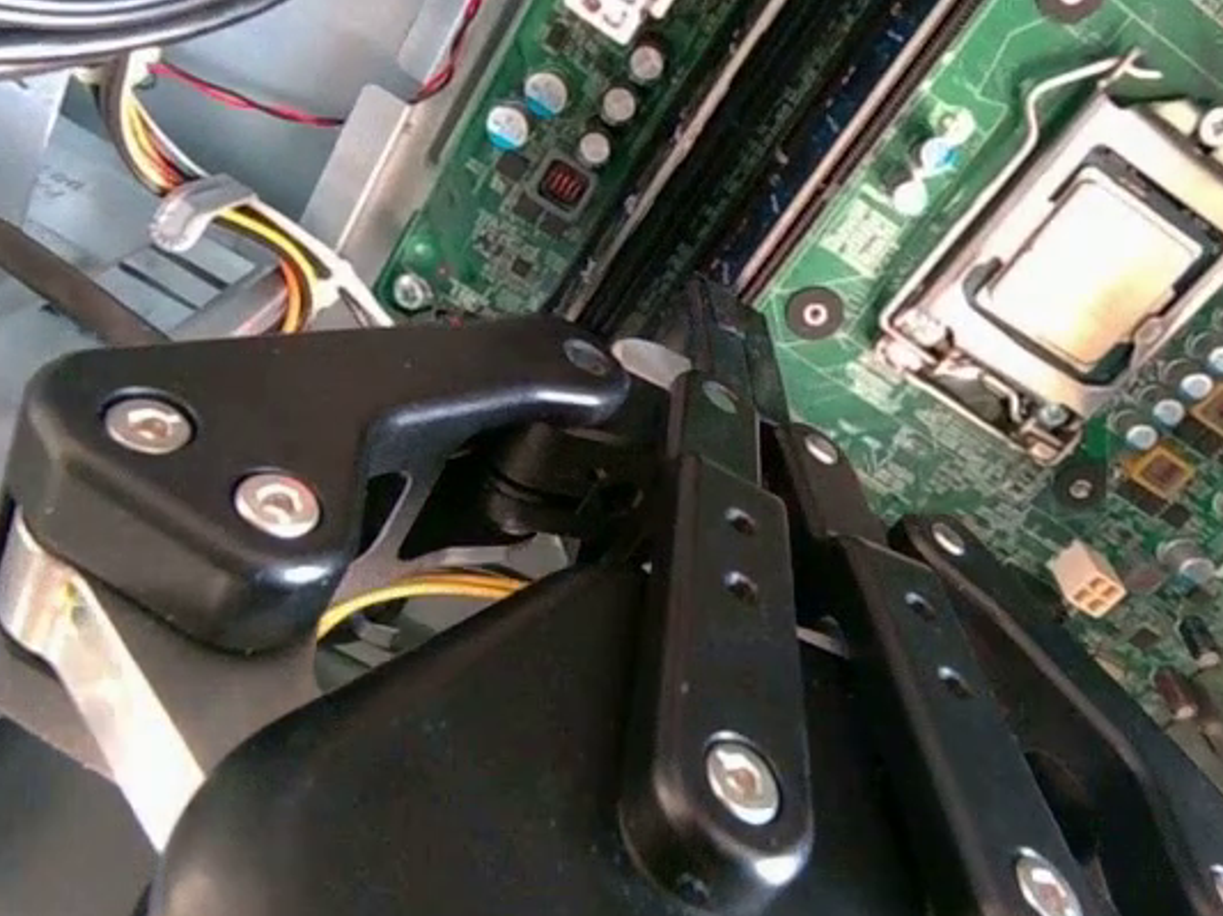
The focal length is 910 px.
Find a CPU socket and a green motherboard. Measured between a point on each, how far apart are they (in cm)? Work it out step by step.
CPU socket: pixel (1093, 249), depth ~ 17.6 cm
Green motherboard: pixel (1130, 175), depth ~ 17.1 cm
Gap in the image plane ~ 1.4 cm
Depth gap = 17.6 - 17.1 = 0.5 cm
Distance = sqrt(gap in the image plane**2 + depth gap**2) = sqrt(1.4**2 + 0.5**2) = 1.5 cm
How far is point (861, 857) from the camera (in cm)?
7.1
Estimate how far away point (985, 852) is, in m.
0.068
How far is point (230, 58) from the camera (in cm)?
19.0
